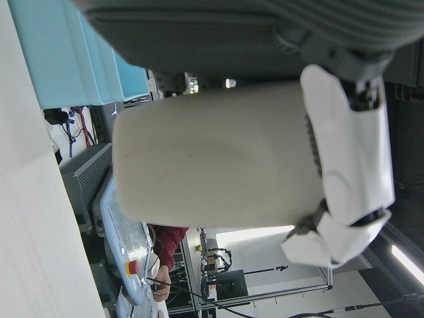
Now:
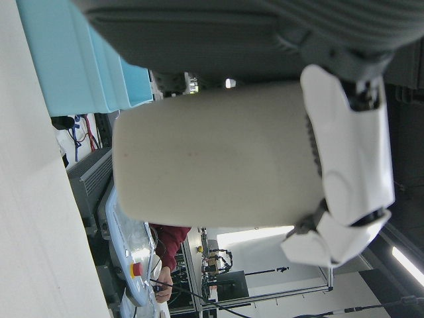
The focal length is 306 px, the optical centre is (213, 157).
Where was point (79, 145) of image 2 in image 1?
[74, 141]
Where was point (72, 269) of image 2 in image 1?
[64, 266]
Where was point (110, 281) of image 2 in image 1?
[106, 279]
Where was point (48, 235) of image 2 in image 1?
[38, 231]
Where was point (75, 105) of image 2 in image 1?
[67, 96]
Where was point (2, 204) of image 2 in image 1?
out of view
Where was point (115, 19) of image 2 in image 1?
on the gripper
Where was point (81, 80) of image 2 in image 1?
[72, 71]
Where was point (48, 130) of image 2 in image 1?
[38, 123]
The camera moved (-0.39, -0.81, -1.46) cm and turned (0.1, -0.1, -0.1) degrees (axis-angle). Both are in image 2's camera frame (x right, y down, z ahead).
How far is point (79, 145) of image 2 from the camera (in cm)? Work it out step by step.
Match in image 1: (74, 141)
Lens distortion: small
Without the rotation = (74, 141) rotated by (-0.1, 0.1, 0.1) degrees = (75, 141)
Parallax in x = 75 - 79 = -4 px, too small to triangulate
Depth ≈ 72.7 cm
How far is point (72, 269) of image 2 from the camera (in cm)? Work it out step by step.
Match in image 1: (64, 266)
Lens distortion: small
Without the rotation = (64, 266) rotated by (-0.1, 0.1, 0.1) degrees = (64, 266)
Parallax in x = 64 - 72 = -8 px, too small to triangulate
Depth ≈ 45.6 cm
